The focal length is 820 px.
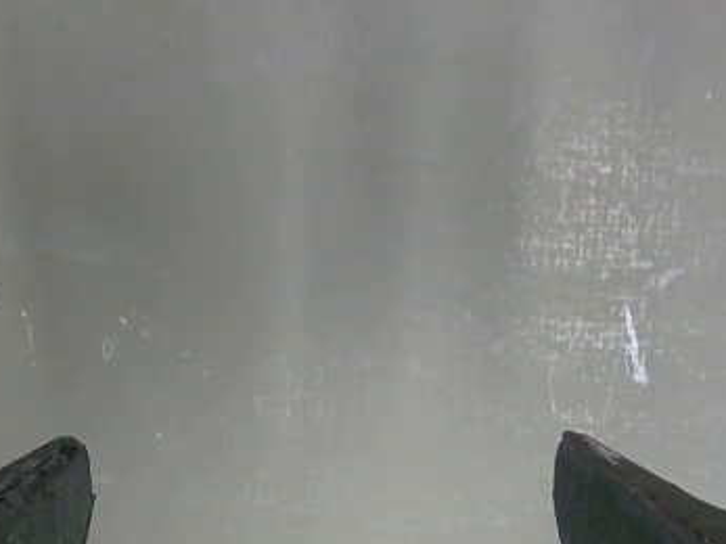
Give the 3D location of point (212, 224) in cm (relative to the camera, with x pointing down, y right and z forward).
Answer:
(-1.4, -4.5, 24.5)

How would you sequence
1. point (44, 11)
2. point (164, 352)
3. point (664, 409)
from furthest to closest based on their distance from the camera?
point (664, 409), point (164, 352), point (44, 11)

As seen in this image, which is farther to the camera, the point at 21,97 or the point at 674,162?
the point at 674,162

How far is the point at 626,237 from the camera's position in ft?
0.852

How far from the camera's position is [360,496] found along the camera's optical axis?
10.52 inches

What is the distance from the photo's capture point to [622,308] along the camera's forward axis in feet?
0.866

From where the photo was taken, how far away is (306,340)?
10.05 inches

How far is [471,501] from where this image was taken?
27.1 cm

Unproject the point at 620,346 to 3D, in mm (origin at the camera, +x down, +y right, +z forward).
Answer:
(24, 82, 266)

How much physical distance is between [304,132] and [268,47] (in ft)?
0.085

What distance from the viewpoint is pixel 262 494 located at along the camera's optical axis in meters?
0.263

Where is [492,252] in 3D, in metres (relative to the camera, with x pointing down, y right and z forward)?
(-0.006, 0.040, 0.256)

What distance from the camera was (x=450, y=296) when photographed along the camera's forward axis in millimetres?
257

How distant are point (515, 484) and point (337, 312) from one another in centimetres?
8.5

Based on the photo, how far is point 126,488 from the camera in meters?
0.258

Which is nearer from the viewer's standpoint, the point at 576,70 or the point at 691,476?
the point at 576,70

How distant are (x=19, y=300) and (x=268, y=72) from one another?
0.332 feet

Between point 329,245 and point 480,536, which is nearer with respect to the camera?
point 329,245

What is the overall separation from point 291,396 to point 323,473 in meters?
0.029

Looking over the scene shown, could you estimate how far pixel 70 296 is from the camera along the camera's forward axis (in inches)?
9.63

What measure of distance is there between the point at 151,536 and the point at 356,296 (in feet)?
0.347

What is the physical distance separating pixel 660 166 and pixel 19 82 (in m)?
0.190

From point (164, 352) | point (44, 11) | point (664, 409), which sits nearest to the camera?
point (44, 11)
